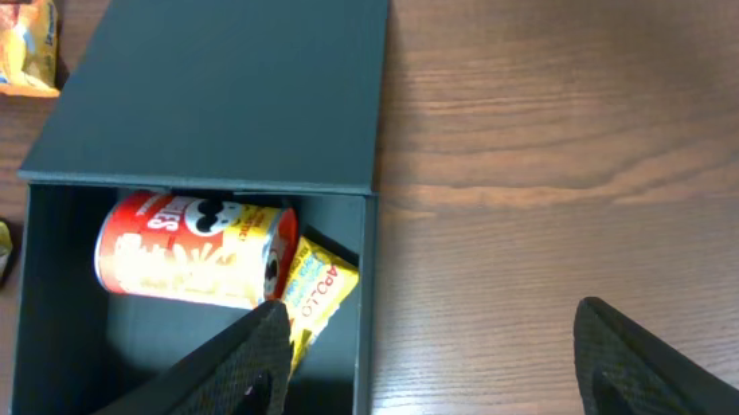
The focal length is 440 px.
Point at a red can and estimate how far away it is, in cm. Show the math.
Position in the image: (190, 249)
Edges: (189, 301), (201, 200)
Size in pixels = sqrt((201 - 189)**2 + (301 - 200)**2) = 102 px
Actual size ~ 6.3 cm
Distance = focal length * actual size / size in pixels = 440 * 6.3 / 102 = 27.2 cm
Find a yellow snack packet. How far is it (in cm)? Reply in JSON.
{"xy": [316, 296], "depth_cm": 30.5}
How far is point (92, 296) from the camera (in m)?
0.302
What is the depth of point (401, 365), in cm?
32.9
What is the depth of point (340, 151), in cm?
26.4
